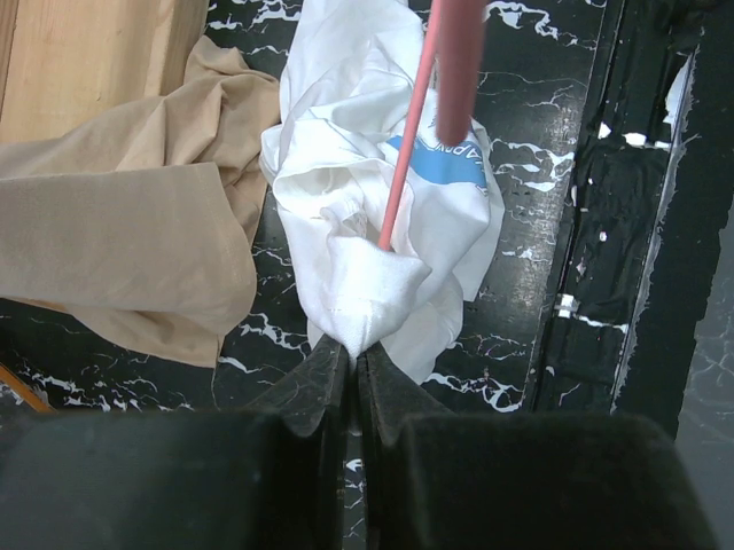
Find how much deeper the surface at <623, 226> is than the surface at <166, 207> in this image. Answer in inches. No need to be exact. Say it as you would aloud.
Six inches.
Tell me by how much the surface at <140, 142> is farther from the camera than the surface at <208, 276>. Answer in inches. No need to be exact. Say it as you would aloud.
Four inches.
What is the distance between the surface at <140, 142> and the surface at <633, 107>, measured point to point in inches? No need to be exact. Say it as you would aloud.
Seventeen inches.
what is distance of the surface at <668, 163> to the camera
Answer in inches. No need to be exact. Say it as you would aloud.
Fifteen inches.
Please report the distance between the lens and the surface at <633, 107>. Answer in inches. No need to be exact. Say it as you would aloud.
Sixteen inches.
